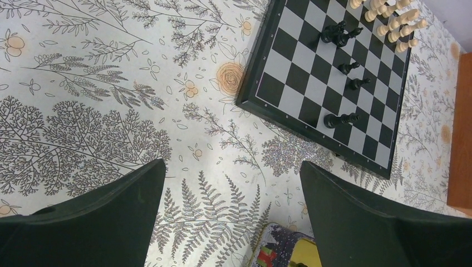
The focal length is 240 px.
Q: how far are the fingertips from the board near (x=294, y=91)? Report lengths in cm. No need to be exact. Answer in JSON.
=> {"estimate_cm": 18}
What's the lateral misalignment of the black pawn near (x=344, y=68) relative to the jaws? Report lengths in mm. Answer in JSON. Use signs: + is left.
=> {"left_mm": -151}
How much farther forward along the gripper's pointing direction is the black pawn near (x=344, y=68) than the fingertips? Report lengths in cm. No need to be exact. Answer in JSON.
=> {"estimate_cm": 20}
